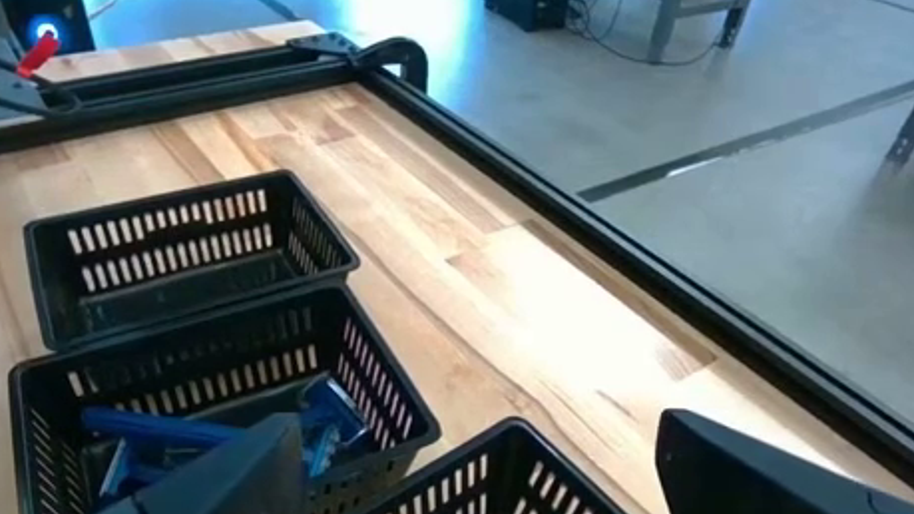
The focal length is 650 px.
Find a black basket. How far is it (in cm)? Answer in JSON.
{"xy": [146, 259], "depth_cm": 39.3}
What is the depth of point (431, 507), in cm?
25.9
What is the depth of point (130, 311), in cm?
38.0
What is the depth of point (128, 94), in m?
0.56
